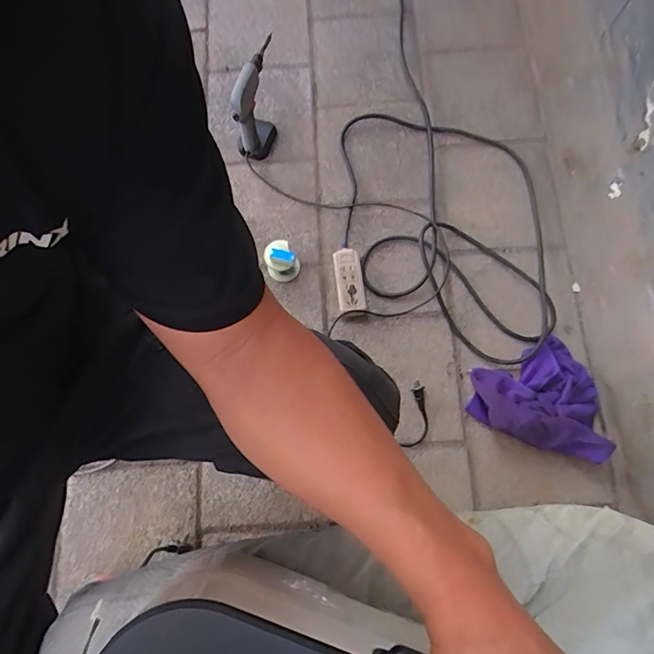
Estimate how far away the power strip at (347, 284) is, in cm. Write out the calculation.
Edge pixels: (345, 248), (353, 310)
True size ≈ 12.8 cm
Size in the image = √((353 - 345)² + (310 - 248)²) = 63 px
Focal length ≈ 450 px
Depth = focal length · true size / size in the image = 450 · 12.8 / 63 = 91.4 cm
